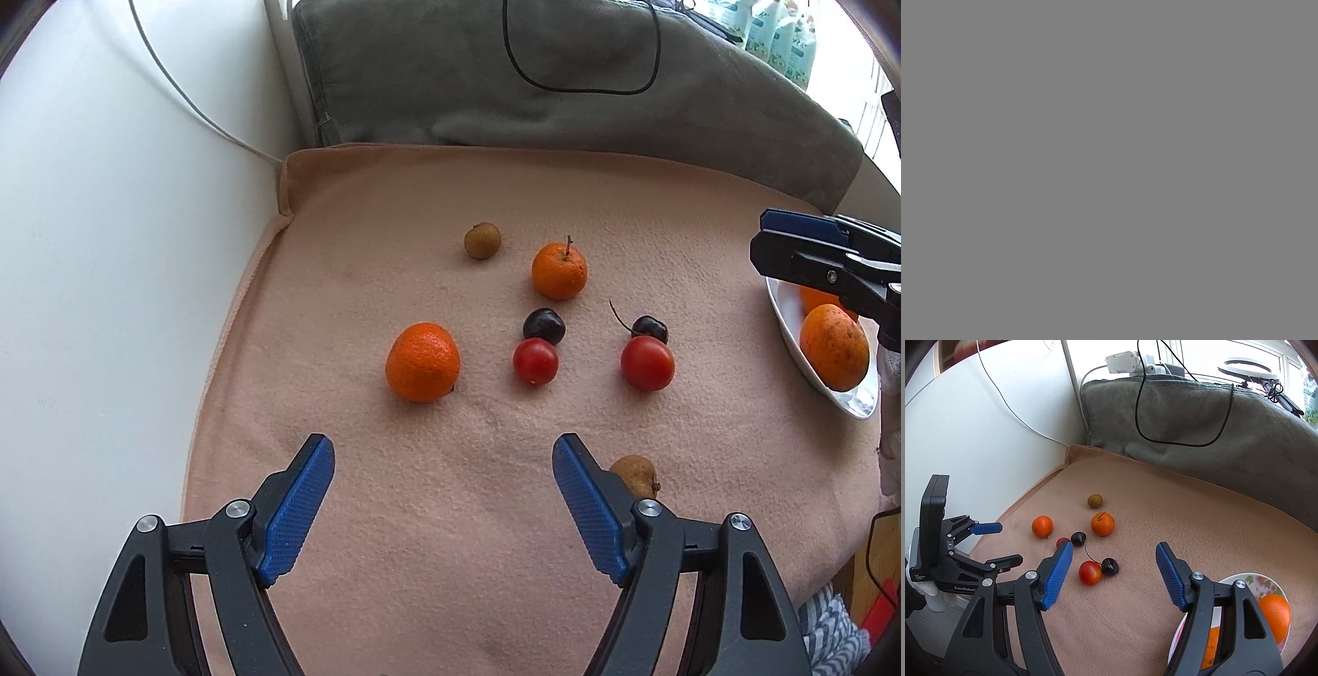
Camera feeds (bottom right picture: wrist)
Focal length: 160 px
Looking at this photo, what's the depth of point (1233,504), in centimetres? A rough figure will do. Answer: Maybe 23 centimetres.
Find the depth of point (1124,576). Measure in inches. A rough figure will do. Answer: Roughly 8 inches.
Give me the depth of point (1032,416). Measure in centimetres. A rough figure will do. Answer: The camera is 29 centimetres from point (1032,416).
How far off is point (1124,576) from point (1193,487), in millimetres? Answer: Around 202 millimetres, point to point.
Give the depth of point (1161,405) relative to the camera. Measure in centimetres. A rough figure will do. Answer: Looks like 23 centimetres.
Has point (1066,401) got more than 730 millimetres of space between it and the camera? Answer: No
